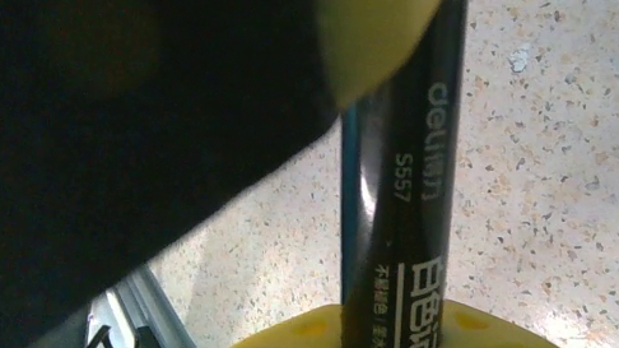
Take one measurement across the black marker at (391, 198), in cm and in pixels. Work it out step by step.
Actual size ≈ 1.4 cm
Edges: (343, 194), (451, 203)
Size in pixels = √((451 − 343)² + (203 − 194)²) = 108 px
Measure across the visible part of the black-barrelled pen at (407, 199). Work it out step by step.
Actual size ≈ 1.3 cm
Edges: (352, 195), (451, 203)
Size in pixels = √((451 − 352)² + (203 − 195)²) = 99 px
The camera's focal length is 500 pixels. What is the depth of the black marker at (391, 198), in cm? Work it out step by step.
Distance from the camera = focal length × actual size ÷ size in pixels = 500 × 1.4 ÷ 108 = 6.5 cm
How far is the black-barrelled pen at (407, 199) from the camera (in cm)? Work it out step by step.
Distance from the camera = focal length × actual size ÷ size in pixels = 500 × 1.3 ÷ 99 = 6.6 cm
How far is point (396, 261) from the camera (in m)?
0.064
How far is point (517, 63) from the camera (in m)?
0.179
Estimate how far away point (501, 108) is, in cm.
18.4
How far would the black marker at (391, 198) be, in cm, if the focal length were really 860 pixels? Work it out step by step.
Distance from the camera = focal length × actual size ÷ size in pixels = 860 × 1.4 ÷ 108 = 11.1 cm
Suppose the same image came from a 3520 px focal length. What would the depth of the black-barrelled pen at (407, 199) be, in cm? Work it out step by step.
Distance from the camera = focal length × actual size ÷ size in pixels = 3520 × 1.3 ÷ 99 = 46.2 cm
